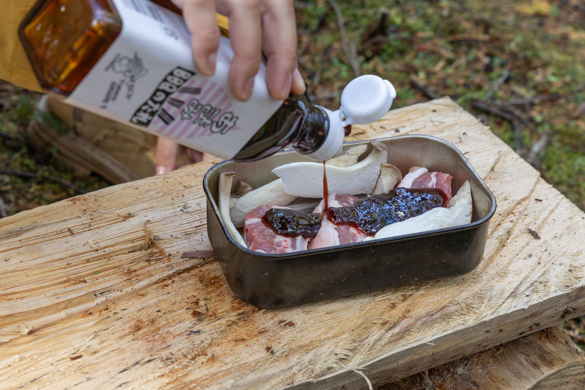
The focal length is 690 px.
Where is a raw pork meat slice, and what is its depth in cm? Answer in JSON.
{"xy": [268, 235], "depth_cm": 40.6}
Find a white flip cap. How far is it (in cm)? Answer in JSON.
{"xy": [356, 111], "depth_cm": 37.3}
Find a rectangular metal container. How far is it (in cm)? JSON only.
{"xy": [353, 257], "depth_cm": 38.3}
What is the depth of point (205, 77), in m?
0.33
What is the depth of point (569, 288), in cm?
42.6
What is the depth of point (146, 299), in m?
0.41
